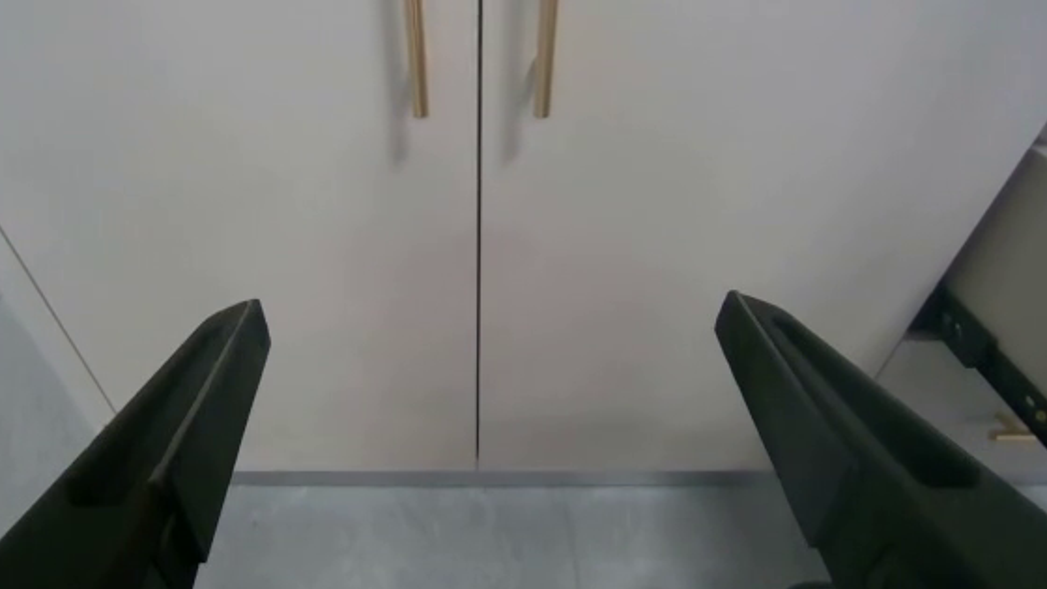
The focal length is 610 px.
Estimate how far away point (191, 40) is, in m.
0.34
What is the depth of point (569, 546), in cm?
75.1
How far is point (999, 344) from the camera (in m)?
0.45
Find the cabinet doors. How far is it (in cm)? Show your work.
Pixel: (659, 244)
Edges: (483, 235), (965, 235)
Apparent span = 965 − 483 = 482 px
Physical span ≈ 36.2 cm
Distance = focal length × physical span / apparent span = 610 × 36.2 / 482 = 45.8 cm
